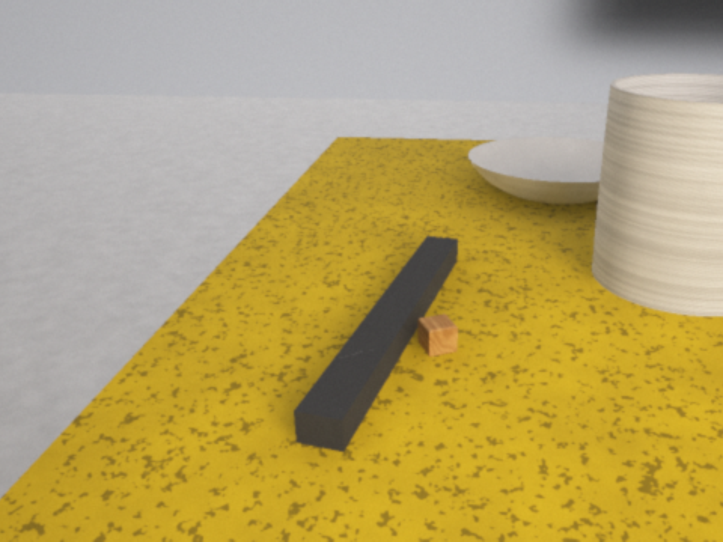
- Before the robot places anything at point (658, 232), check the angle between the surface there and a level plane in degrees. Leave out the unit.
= 89
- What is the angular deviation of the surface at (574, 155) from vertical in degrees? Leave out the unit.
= 47
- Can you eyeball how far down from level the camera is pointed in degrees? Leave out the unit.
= 24
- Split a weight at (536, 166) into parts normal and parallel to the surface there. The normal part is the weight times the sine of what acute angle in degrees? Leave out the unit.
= 60
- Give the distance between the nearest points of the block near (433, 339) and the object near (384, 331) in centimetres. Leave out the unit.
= 0.6
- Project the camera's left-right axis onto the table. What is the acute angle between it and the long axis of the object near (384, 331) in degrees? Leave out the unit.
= 70
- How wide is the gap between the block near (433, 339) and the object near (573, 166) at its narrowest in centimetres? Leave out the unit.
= 23.7
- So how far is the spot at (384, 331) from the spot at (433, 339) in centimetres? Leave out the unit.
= 2.8
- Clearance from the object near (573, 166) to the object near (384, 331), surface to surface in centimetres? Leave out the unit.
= 12.3
